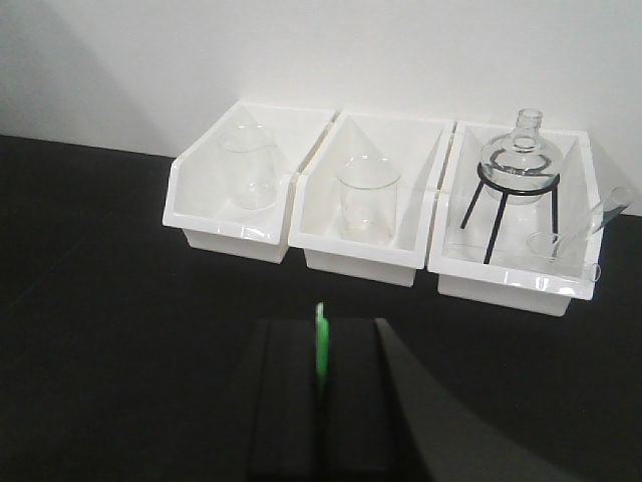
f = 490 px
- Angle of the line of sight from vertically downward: 50°
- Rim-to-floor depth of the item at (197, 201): 10.4 cm
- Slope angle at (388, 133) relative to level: 77°
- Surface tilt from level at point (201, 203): 87°
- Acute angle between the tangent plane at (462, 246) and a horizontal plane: 7°
